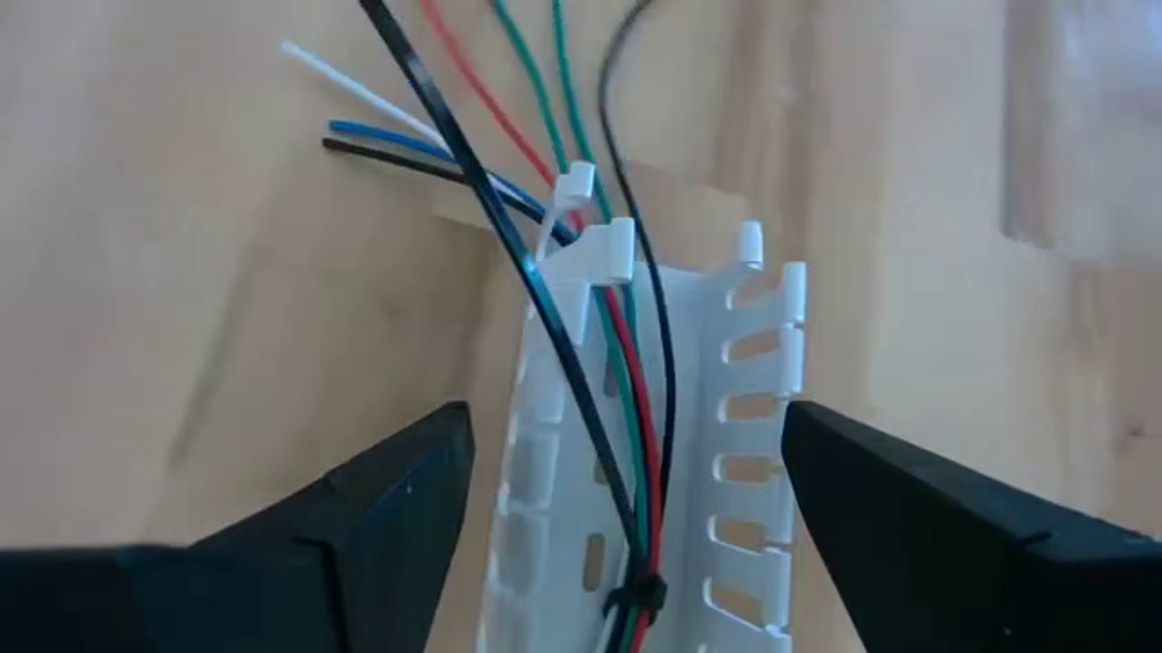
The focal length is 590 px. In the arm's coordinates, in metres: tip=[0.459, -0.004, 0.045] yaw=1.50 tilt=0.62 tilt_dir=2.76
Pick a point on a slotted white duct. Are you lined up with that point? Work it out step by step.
Slotted white duct: pixel (625, 452)
Where the gripper would land if lowered straight down: (610, 440)
Gap right in the image ~ 0.006 m
Gap up in the image ~ -0.002 m
Image right, in the arm's axes = (cos(yaw), sin(yaw)) = (cos(1.50), sin(1.50)) = (0.071, 0.997)
Image up, in the arm's axes = (-sin(yaw), cos(yaw)) = (-0.997, 0.071)
Move = gap right * image right + gap up * image up = 0.006 * (0.071, 0.997) + (-0.002) * (-0.997, 0.071) = (0.002, 0.006) m
Target = tip + move = (0.459, -0.004) + (0.002, 0.006) = (0.461, 0.002) m
Distance to move = sqrt(0.002**2 + 0.006**2) = 0.006 m
Lined up (within 0.02 m)? 0.006 < 0.02, so yes
